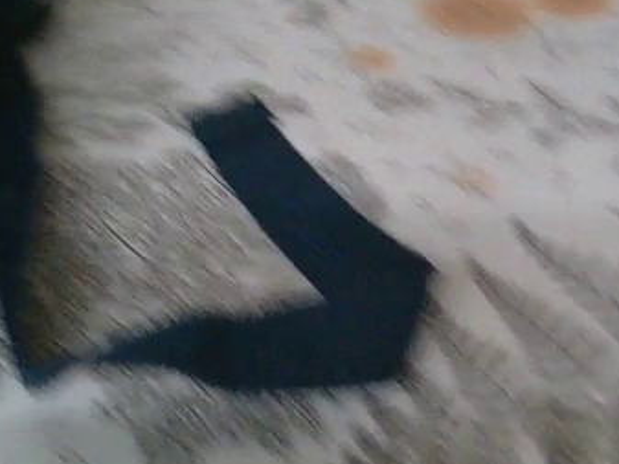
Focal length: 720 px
### The spot at (15,13) nearer to the lens than the dark strap at pixel (327,299)? Return a boolean.
false

### The spot at (421,321) nearer to the lens than the spot at (212,184)? Return a boolean.
true

### The spot at (370,277) nearer to the lens than the spot at (386,59)? Return a boolean.
true

### The spot at (487,107) nearer to the lens than the spot at (485,15)? Return a boolean.
true

### how far between the spot at (386,59) and the dark strap at pixel (327,299)
Round it. Tell me briefly.
Just about 4 inches.

### How far off is the spot at (212,184) from the spot at (15,13)? Round it. Tell me briefly.
I'd say 4 inches.

